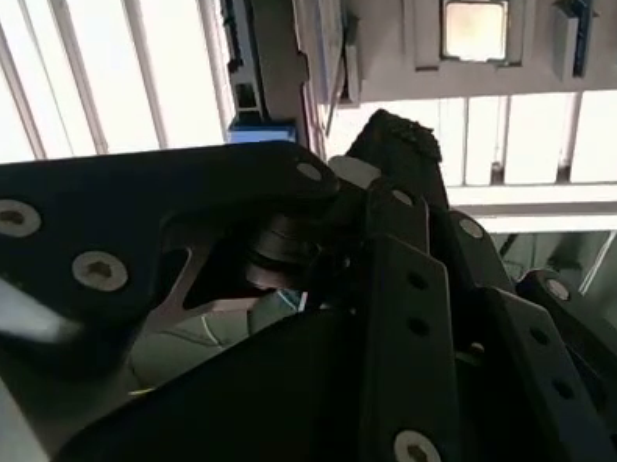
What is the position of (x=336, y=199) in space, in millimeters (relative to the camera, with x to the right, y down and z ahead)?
(5, -6, 118)

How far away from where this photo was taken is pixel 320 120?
20.7 centimetres

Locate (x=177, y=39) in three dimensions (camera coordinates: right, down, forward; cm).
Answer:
(-7.2, -10.5, 34.0)

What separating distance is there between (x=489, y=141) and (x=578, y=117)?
0.171 feet

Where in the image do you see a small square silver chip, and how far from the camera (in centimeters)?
[474,30], 30.2 centimeters

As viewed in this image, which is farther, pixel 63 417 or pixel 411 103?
pixel 411 103

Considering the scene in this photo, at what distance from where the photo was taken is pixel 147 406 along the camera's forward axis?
0.220 ft

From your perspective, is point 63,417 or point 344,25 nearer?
point 63,417

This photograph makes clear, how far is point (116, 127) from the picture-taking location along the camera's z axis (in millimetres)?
376

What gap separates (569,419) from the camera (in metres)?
0.08

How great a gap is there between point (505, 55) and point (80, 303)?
284 mm

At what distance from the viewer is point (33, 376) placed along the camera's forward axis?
0.07 meters

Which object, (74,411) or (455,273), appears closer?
(74,411)

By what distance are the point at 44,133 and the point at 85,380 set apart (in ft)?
1.13

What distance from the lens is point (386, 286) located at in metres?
0.09

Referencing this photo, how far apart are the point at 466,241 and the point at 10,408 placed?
0.08 m

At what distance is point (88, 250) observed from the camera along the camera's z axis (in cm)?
7.7

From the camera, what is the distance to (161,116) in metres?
0.37
